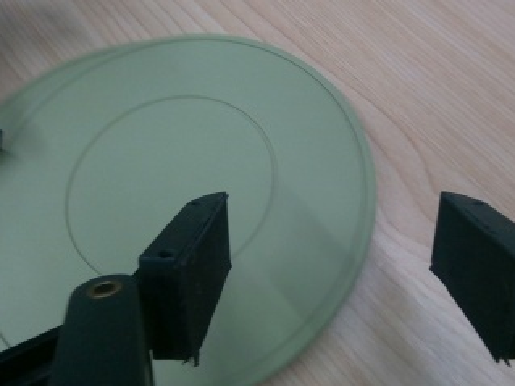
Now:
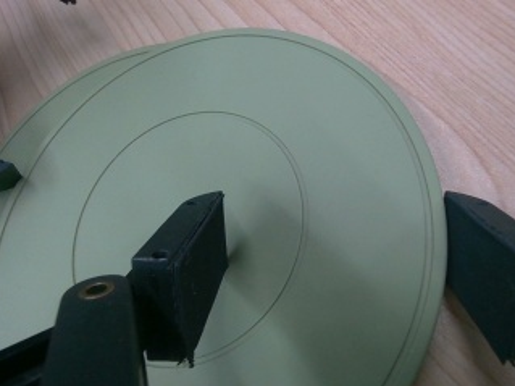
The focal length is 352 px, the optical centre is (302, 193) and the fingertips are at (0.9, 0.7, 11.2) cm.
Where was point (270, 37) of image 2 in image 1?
[254, 43]
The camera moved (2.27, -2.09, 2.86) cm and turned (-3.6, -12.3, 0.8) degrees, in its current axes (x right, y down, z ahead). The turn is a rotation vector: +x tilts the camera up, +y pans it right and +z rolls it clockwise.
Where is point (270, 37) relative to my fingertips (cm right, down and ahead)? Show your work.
Match in image 1: (254, 43)
Lens distortion: small
Without the rotation = (254, 43) rotated by (3.6, 12.3, -0.8) degrees = (327, 17)
Parallax in x = 327 - 270 = 57 px
Pixels from centre = 327 - 302 = 25 px
Depth = (focal length * move right - pixels from centre * move ahead) / parallax = (352 * 2.27 - 25 * 2.86) / 57 = (799.04 - 71.5) / 57 = 727.54 / 57 = 12.8 cm
Right of the camera = (x - centre x) * depth / focal length = (270 - 302) * 12.8 / 352 = -1.2 cm
Down from the camera = (y - centre y) * depth / focal length = (37 - 193) * 12.8 / 352 = -5.7 cm
Offset = (right, down, depth) - fingertips = (-1.2, -5.7, 12.8) - (0.9, 0.7, 11.2) = (-2.1, -6.4, 1.6) cm
If I closed now, would that point be between the fingertips? no
